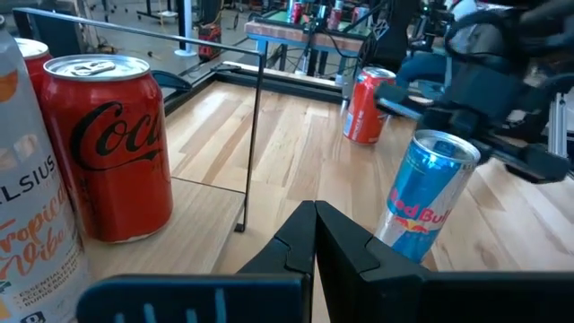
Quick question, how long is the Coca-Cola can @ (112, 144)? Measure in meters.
0.128
